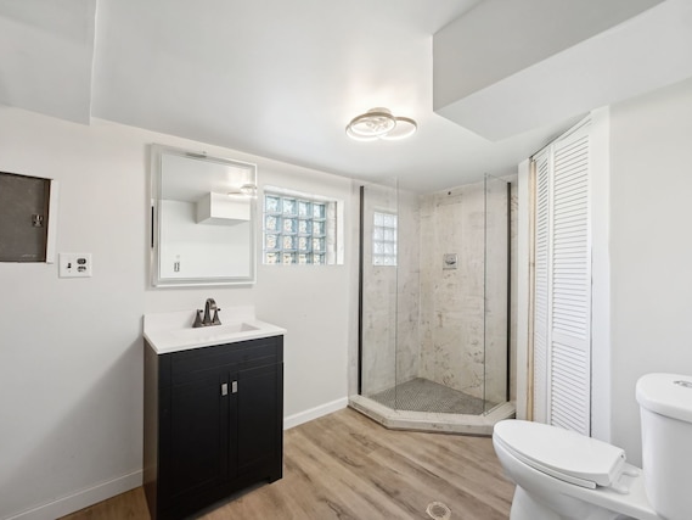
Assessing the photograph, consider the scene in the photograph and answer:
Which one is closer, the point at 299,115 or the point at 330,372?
the point at 299,115

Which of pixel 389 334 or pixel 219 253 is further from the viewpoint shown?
pixel 389 334

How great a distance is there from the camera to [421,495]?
1825 millimetres

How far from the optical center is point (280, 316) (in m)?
2.60

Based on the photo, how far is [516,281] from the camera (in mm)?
2846

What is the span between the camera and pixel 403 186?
10.8 ft

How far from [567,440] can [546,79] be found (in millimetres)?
1486

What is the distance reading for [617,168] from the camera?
1.55 m

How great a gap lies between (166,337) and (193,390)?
0.37m

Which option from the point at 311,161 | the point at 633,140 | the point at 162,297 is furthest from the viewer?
the point at 311,161

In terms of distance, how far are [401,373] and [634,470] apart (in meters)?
2.18

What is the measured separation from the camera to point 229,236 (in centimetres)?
234

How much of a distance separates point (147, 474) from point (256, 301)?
1.17 meters

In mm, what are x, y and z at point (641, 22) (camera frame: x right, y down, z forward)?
(753, -603, 797)

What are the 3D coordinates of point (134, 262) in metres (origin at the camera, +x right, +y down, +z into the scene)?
(-1.27, 0.02, 1.97)

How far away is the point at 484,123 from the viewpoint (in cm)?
137

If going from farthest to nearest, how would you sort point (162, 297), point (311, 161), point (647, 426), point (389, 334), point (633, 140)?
point (389, 334)
point (311, 161)
point (162, 297)
point (633, 140)
point (647, 426)

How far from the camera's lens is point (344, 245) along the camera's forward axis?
9.81ft

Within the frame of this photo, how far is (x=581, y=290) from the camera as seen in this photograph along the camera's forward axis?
5.78ft

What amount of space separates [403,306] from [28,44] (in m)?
2.93

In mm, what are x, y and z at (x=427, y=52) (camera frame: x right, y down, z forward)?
(317, -799, 1235)

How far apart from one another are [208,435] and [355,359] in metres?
1.53

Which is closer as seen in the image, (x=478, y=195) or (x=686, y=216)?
(x=686, y=216)
